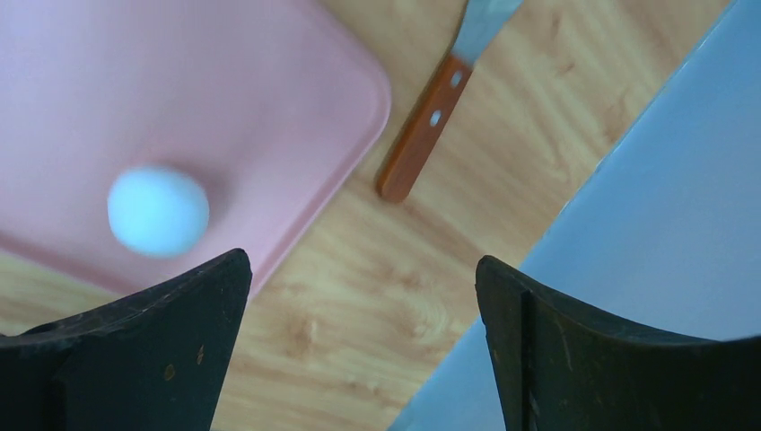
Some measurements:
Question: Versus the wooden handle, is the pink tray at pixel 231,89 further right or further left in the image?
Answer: Left

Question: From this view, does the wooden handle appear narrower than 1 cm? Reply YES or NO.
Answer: NO

